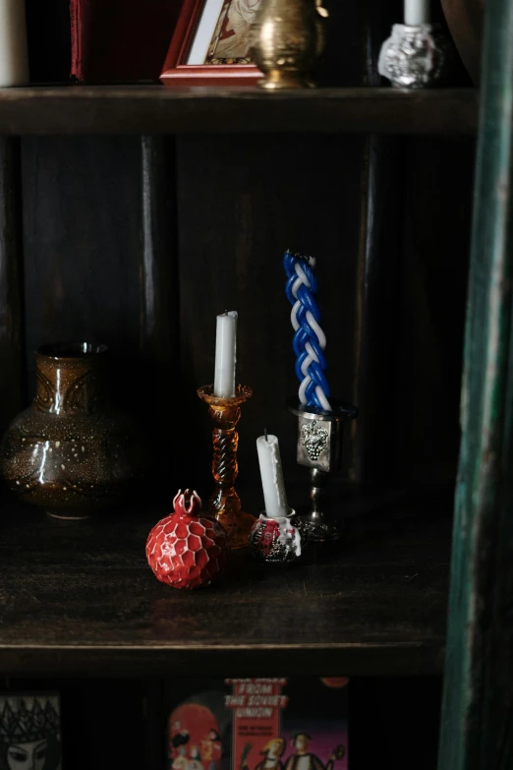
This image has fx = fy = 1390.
Tell me the distance from the viewpoint to the blue and white twisted candle at 307,330.
[A] 8.7 ft
[B] 4.5 ft
[C] 2.3 ft
Answer:
B
How far away from the viewer does the amber glass candlestick holder at 227,462 sit?
[A] 4.6 ft
[B] 3.3 ft
Answer:
A
Tell me how far it is between the point at 327,549 and the amber glass candlestick holder at 227,462.
[A] 0.8 ft
[B] 1.4 ft
[C] 0.4 ft
[D] 0.2 ft
Answer:
C
How far off is the silver metal candle holder at 320,459 from whoever took this picture?
[A] 6.8 ft
[B] 4.5 ft
Answer:
B
From this vantage point, how far off is the red ceramic pomegranate candle holder at 187,545?
[A] 4.2 ft
[B] 6.6 ft
[C] 2.7 ft
Answer:
A
